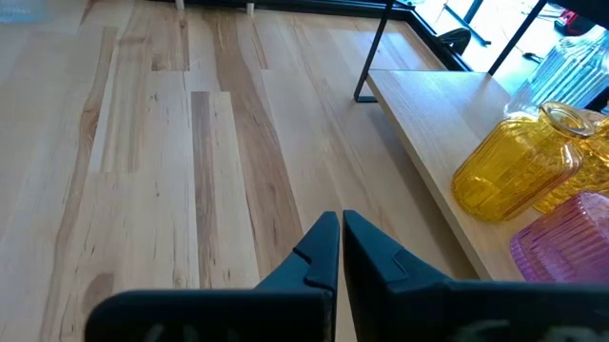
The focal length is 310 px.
The real width of the amber-yellow vase at <525, 160> is roughly 6 centimetres.
